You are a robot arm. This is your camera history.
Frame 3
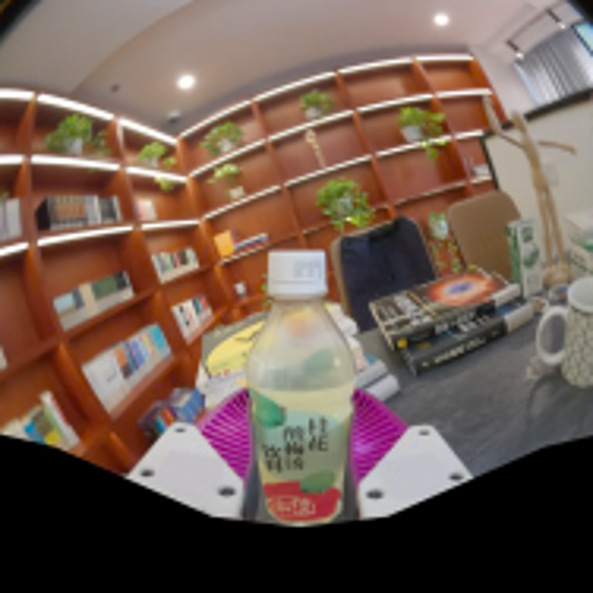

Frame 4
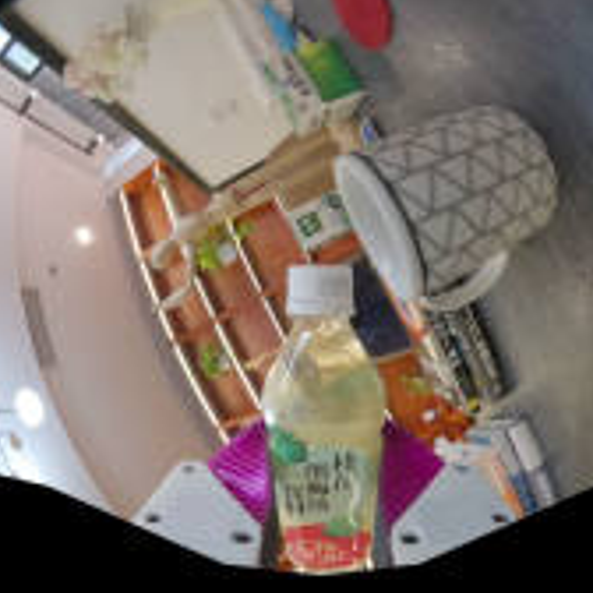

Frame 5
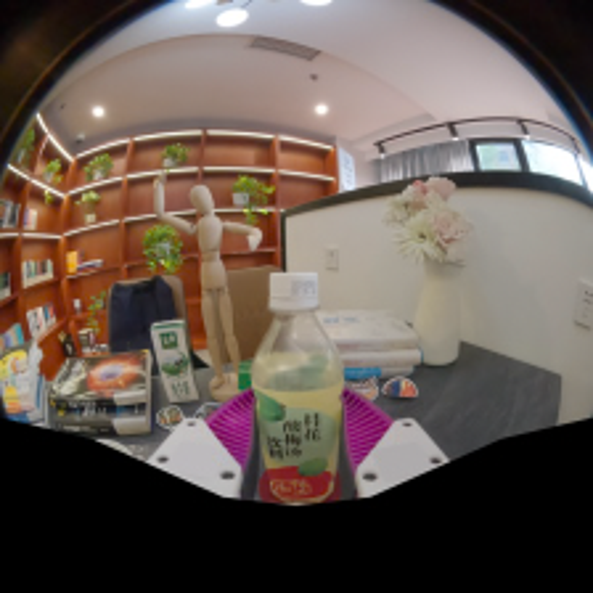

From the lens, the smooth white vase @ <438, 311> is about 37.6 cm away.
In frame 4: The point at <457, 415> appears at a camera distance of 224.4 cm.
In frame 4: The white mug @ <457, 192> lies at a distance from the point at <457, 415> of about 272.1 cm.
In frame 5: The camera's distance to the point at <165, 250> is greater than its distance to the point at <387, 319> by 135.8 cm.
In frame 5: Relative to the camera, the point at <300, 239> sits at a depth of 114.8 cm.
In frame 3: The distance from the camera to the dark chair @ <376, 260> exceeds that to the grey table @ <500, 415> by 77.2 cm.
